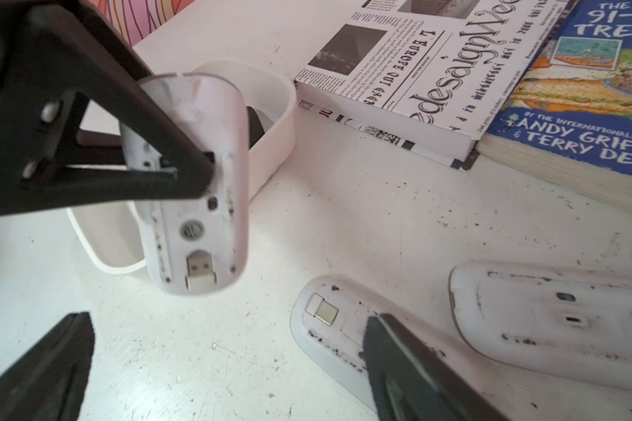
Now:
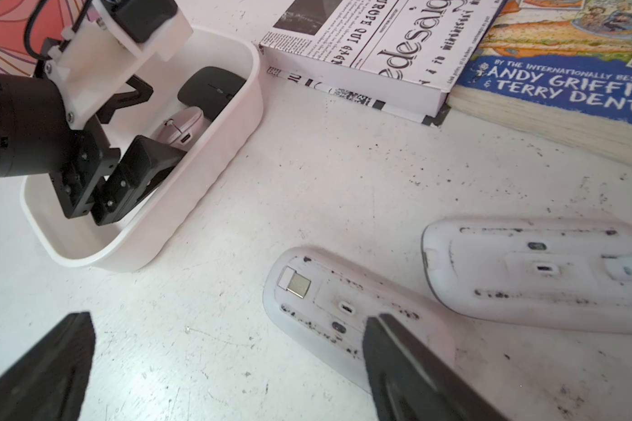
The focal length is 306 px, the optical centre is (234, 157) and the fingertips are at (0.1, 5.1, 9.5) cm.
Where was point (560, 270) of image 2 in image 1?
[590, 322]
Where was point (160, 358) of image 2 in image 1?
[187, 371]
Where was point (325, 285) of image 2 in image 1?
[353, 315]
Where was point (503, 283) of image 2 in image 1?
[531, 330]
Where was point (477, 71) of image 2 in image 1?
[508, 122]
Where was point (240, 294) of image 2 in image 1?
[266, 316]
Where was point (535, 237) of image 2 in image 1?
[564, 287]
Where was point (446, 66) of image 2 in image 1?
[476, 114]
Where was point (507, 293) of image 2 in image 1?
[534, 340]
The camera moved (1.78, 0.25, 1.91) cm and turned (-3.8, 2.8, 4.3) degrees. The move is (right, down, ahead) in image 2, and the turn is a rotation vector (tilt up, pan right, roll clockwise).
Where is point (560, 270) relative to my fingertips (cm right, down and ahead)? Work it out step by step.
Match in image 1: (590, 322)
Lens distortion: small
Without the rotation = (590, 322) rotated by (3.8, -2.8, -4.3) degrees = (557, 265)
Parallax in y = 265 − 270 = -5 px, too small to triangulate
Estimated depth ≈ 16.9 cm
Right of the camera ≈ 18.1 cm
Down from the camera ≈ 5.8 cm
Offset = (right, down, depth) − fingertips = (18.1, 5.8, 16.9) − (0.1, 5.1, 9.5) = (18.0, 0.7, 7.4) cm
Would the fingertips close on that exact spot? no
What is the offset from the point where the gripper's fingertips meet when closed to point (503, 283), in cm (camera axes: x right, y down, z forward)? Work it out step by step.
Match in image 1: (531, 330)
Lens distortion: small
Without the rotation = (531, 330) rotated by (3.8, -2.8, -4.3) degrees = (505, 277)
Parallax in y = 277 − 283 = -6 px, too small to triangulate
Estimated depth ≈ 17.3 cm
Right of the camera ≈ 15.3 cm
Down from the camera ≈ 6.6 cm
Offset = (right, down, depth) − fingertips = (15.3, 6.6, 17.3) − (0.1, 5.1, 9.5) = (15.2, 1.5, 7.8) cm
Would the fingertips close on that exact spot? no
